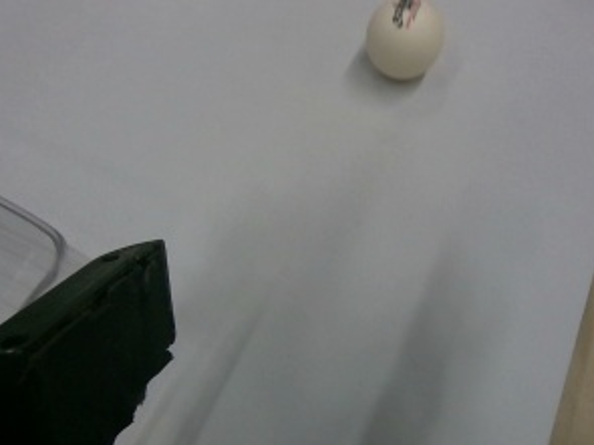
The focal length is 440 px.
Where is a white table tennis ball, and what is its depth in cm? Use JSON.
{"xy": [407, 25], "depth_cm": 21.0}
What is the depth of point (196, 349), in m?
0.193
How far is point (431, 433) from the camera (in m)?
0.178
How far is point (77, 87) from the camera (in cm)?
25.1
